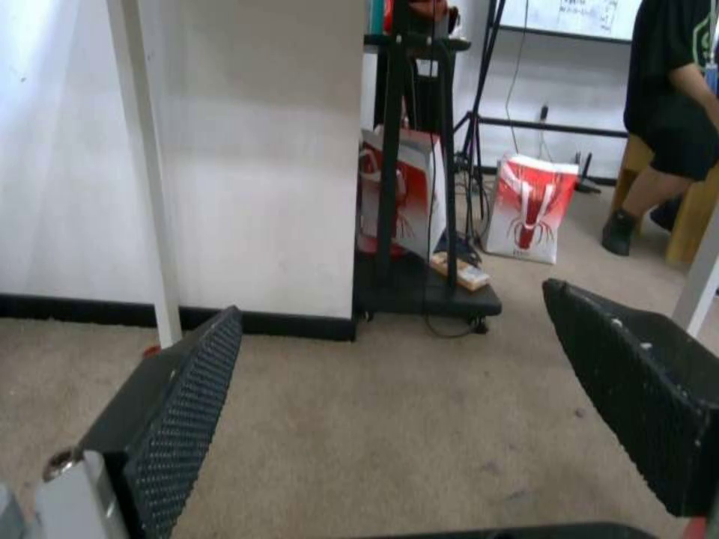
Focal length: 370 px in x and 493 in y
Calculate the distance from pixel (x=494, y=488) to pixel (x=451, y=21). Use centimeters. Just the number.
81.9
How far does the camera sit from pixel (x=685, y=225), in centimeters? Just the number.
163.0
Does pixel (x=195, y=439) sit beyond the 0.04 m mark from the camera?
Yes.
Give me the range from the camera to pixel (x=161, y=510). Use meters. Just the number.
0.073
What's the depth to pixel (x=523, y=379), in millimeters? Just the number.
883
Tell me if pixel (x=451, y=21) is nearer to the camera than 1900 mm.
Yes.
